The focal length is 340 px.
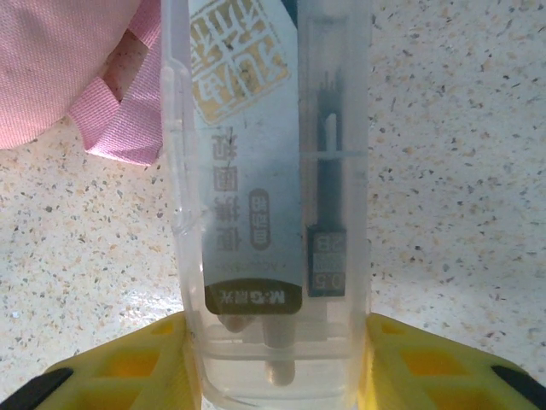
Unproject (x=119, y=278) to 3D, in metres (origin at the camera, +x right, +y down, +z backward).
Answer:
(-0.078, 0.036, -0.168)

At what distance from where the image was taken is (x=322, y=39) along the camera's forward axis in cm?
8.0

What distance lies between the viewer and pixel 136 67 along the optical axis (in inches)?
6.29

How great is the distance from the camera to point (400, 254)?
145 millimetres

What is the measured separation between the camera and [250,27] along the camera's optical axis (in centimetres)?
7.7

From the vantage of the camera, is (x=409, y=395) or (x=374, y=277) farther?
(x=374, y=277)

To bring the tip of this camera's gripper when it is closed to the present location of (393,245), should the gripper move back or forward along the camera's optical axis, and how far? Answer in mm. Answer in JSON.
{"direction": "forward", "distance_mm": 53}

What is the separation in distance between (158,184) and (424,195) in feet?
0.401

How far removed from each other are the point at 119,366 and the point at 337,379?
0.058 meters

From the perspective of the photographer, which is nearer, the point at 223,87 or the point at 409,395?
the point at 409,395

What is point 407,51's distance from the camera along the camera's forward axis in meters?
0.140

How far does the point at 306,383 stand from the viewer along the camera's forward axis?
0.093m

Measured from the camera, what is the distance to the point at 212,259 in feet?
0.281

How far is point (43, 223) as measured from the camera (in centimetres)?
17.4

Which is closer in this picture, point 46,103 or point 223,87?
point 223,87

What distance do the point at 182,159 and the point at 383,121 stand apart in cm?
9.6

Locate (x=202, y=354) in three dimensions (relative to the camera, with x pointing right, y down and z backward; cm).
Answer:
(-1.8, 3.6, -8.2)

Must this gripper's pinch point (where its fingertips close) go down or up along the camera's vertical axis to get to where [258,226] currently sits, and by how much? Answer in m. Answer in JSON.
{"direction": "up", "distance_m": 0.030}

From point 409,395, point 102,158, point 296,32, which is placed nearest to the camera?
point 409,395

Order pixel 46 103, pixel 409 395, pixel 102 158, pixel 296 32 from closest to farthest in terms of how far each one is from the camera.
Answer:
1. pixel 409 395
2. pixel 296 32
3. pixel 46 103
4. pixel 102 158

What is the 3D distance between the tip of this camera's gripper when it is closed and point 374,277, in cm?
7.0

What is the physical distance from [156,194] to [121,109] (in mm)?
42

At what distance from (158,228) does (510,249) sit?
15.8 cm

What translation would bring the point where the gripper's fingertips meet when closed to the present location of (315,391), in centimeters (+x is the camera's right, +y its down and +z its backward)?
(1.0, 1.7, -0.1)

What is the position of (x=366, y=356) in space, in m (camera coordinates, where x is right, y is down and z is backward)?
(0.021, 0.034, -0.076)

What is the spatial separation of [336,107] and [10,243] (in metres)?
0.189

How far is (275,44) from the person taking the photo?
0.254 ft
